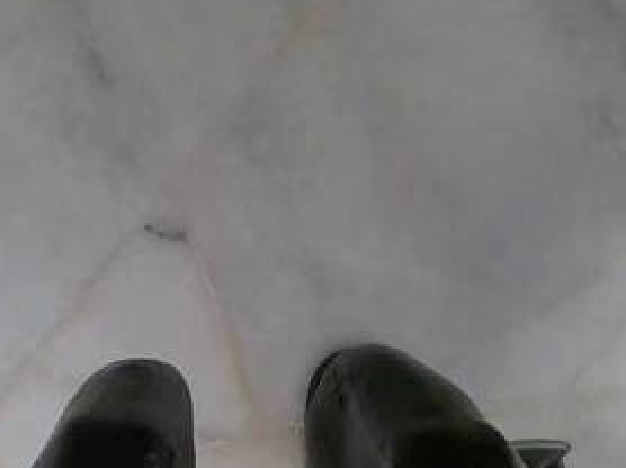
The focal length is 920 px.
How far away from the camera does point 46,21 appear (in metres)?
0.66

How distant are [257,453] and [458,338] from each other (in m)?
0.16

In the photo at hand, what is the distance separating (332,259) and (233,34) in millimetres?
175

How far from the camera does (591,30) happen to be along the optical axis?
68.2 centimetres

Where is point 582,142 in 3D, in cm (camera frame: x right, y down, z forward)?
(18.6, -6.2, 67.7)

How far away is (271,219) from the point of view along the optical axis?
2.154 ft

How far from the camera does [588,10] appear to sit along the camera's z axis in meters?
0.68

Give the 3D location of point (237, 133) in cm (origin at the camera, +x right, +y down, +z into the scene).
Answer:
(-5.5, -7.1, 65.8)

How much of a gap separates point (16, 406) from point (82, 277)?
0.349 feet

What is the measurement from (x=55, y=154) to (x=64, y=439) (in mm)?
602

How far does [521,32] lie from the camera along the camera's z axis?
0.68 meters

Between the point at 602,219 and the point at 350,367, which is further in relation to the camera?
the point at 602,219

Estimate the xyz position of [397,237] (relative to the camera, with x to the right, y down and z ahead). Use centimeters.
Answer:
(5.8, 0.3, 66.2)

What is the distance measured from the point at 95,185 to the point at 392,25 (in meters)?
0.24

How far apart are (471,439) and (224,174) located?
587mm

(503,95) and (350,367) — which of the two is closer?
(350,367)

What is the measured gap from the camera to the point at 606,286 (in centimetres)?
67.2

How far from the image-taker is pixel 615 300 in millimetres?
672

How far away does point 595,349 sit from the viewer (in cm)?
66.8

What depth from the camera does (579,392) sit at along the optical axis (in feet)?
2.18

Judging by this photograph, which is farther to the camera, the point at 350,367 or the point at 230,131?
the point at 230,131
